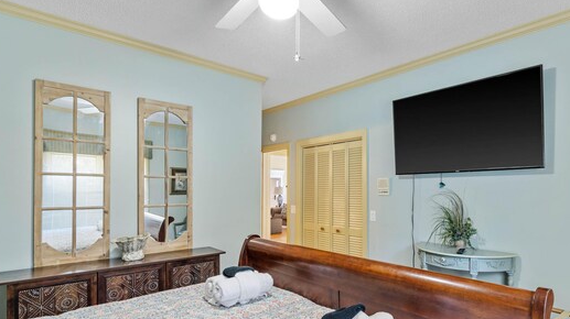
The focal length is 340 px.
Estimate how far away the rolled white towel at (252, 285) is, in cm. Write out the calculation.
Opposite edges: (237, 281), (273, 281)
True size ≈ 21.2 cm
Size in pixels = 273 - 237 = 36 px
Distance from the camera = focal length × true size / size in pixels = 340 × 21.2 / 36 = 200.2 cm
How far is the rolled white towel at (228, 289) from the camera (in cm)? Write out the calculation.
Opposite edges: (226, 277), (226, 307)
True size ≈ 16.8 cm
Size in pixels = 307 - 277 = 30 px
Distance from the camera = focal length × true size / size in pixels = 340 × 16.8 / 30 = 190.4 cm
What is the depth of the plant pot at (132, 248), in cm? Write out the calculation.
Opposite edges: (113, 242), (146, 242)
True size ≈ 28.0 cm
Size in pixels = 146 - 113 = 33 px
Distance from the camera = focal length × true size / size in pixels = 340 × 28.0 / 33 = 288.5 cm
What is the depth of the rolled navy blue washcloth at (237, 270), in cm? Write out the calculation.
Opposite edges: (222, 275), (252, 267)
True size ≈ 18.2 cm
Size in pixels = √((252 - 222)² + (275 - 267)²) = 31 px
Distance from the camera = focal length × true size / size in pixels = 340 × 18.2 / 31 = 199.6 cm
